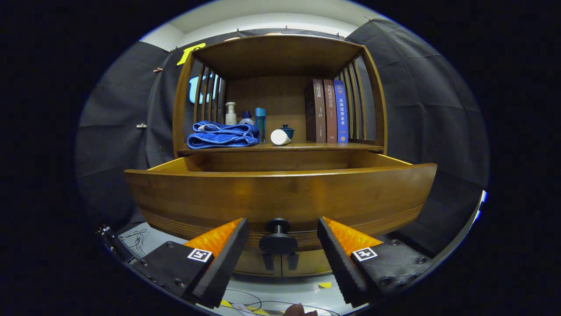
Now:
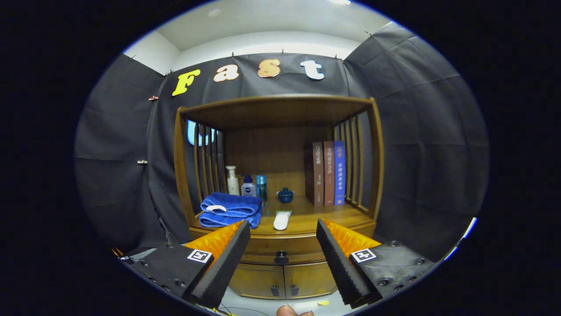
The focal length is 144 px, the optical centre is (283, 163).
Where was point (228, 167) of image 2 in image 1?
[227, 103]
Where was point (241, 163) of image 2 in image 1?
[241, 106]
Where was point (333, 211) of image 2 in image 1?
[336, 143]
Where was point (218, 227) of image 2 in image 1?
[207, 147]
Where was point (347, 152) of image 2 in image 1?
[348, 95]
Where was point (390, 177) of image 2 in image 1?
[392, 138]
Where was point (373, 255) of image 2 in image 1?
on the gripper
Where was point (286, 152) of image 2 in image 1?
[287, 97]
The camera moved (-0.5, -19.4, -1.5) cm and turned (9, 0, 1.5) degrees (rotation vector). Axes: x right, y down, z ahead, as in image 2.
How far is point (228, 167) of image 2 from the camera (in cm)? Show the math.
Same point in image 1: (227, 103)
Lens distortion: too large to triangulate
Depth by eye ≈ 52.2 cm
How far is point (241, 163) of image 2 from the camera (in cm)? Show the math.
Same point in image 1: (241, 106)
Lens distortion: too large to triangulate
Depth by eye ≈ 65.6 cm
